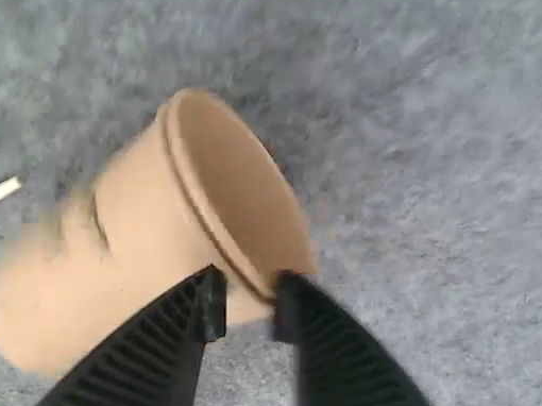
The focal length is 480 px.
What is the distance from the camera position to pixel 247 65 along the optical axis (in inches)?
6.61

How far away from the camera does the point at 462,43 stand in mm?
166

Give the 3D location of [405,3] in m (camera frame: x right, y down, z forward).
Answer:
(0.045, -0.067, 0.161)

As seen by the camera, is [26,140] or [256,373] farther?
[256,373]

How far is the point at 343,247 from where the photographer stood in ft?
0.640

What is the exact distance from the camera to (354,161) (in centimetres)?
18.1

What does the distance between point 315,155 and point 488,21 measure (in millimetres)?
74

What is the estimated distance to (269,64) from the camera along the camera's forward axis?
168 millimetres

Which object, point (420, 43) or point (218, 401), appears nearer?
point (420, 43)

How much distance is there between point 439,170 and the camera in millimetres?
183

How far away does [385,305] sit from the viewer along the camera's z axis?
0.675 feet

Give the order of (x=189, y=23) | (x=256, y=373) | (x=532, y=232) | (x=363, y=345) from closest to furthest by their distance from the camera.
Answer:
(x=363, y=345) < (x=189, y=23) < (x=532, y=232) < (x=256, y=373)

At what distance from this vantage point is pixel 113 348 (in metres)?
0.096

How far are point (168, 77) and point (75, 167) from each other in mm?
50

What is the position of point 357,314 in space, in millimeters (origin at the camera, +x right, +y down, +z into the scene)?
(37, 48, 207)

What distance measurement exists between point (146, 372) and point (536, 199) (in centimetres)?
16.3

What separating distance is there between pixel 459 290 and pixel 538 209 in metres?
0.045

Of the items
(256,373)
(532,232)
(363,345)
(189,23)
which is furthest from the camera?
(256,373)

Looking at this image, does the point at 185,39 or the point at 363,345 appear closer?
the point at 363,345

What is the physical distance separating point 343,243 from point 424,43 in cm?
8.1

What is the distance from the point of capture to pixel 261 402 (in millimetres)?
224

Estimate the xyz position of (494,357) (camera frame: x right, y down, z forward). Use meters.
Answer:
(0.101, 0.070, 0.217)
